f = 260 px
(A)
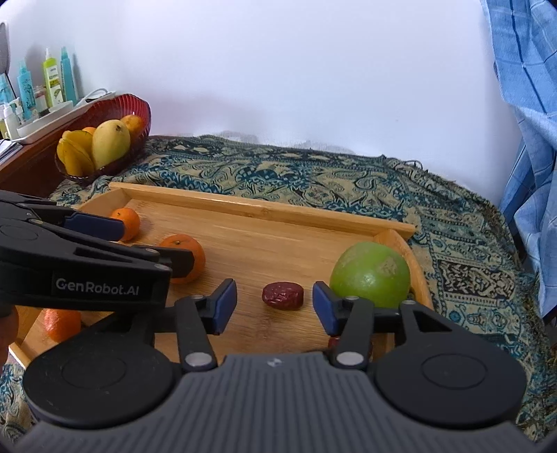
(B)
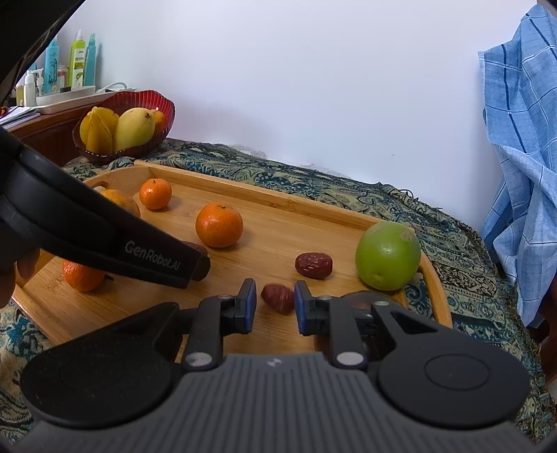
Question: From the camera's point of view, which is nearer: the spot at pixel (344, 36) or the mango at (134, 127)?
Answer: The mango at (134, 127).

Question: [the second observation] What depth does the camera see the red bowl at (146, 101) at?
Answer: About 18.8 inches.

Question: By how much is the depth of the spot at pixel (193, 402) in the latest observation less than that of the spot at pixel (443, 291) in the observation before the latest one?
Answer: 6.4 inches.

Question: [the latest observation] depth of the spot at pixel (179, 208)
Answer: About 10.7 inches.

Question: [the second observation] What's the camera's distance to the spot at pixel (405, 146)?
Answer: About 20.2 inches.

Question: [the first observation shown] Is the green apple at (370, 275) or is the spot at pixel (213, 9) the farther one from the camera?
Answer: The spot at pixel (213, 9).

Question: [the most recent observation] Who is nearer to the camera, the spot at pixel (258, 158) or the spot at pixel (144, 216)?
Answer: The spot at pixel (144, 216).

